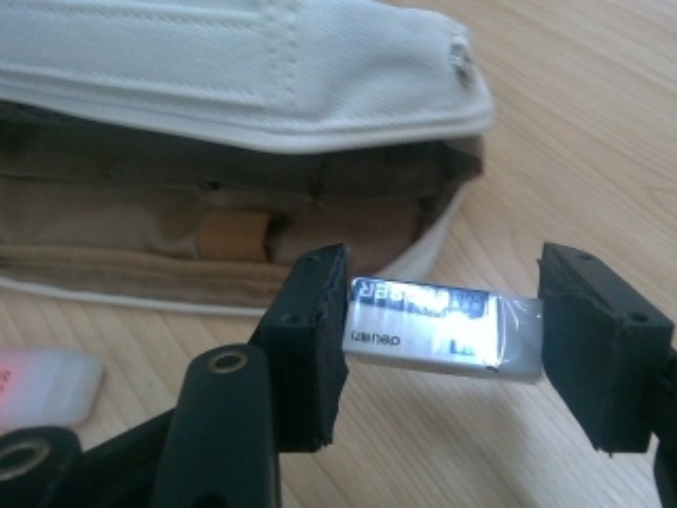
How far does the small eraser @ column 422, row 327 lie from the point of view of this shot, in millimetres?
88
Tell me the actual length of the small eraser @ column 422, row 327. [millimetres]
37
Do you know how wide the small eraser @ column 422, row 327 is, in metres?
0.016
